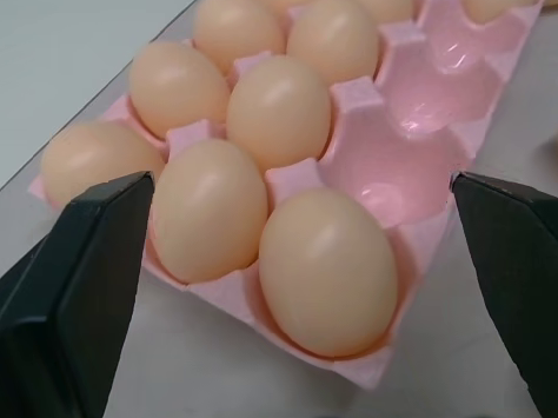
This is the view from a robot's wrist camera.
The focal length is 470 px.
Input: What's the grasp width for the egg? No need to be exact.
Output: 4 cm
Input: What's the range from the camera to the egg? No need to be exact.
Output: 12 cm
